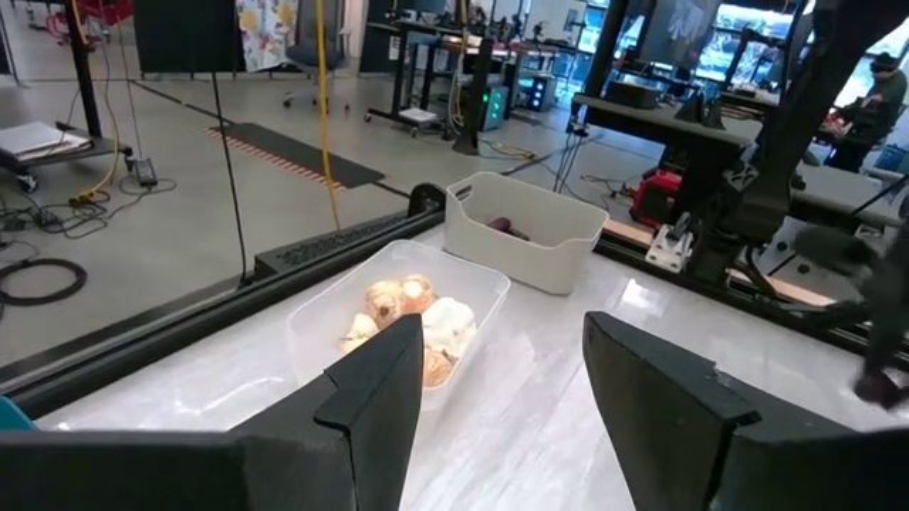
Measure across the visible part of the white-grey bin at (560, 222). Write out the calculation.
Actual size ≈ 18.4 cm
Edges: (446, 205), (588, 255)
Size in the image = √((588 − 446)² + (255 − 205)²) = 151 px
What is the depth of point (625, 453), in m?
0.084
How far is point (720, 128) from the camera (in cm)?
111.7
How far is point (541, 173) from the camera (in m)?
3.699
